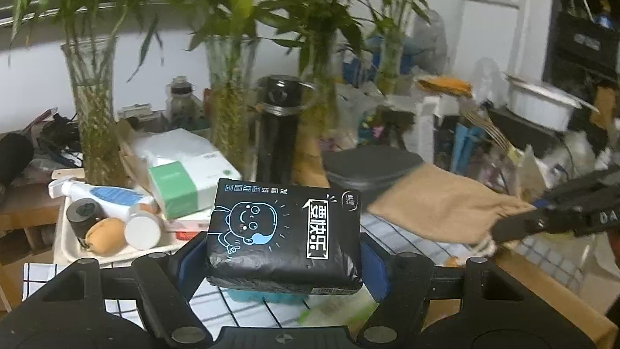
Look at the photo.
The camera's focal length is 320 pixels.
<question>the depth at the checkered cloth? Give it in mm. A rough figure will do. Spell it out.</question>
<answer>three hundred eighty millimetres</answer>
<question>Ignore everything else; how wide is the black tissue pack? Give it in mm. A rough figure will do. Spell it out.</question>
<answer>sixty-eight millimetres</answer>
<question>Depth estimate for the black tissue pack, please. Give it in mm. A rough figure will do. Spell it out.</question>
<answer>one hundred thirty-nine millimetres</answer>
